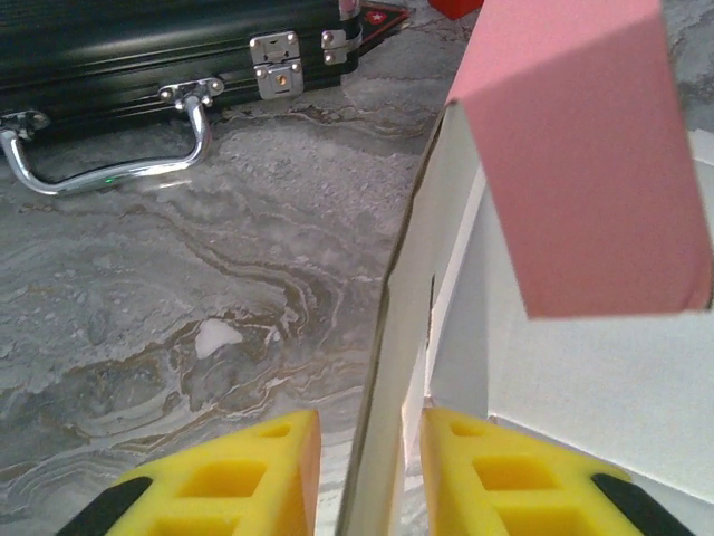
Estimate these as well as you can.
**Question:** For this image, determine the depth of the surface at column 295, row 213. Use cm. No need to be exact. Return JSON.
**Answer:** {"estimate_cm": 24}

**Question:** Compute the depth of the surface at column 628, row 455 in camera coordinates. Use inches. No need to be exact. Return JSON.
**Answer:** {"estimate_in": 7}

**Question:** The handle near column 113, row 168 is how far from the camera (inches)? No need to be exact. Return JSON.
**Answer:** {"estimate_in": 9}

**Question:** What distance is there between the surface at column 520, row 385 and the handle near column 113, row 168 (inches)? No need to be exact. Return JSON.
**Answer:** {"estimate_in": 9}

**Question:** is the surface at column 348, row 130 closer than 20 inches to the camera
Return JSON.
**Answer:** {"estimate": true}

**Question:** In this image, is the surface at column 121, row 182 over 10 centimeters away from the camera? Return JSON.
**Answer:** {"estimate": true}

